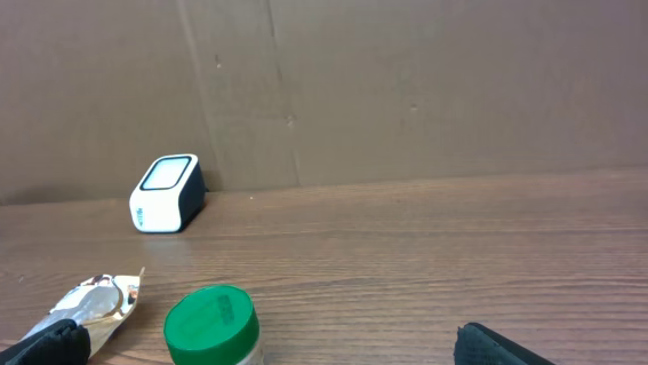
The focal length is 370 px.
| fingertips → the jar | 18 cm |
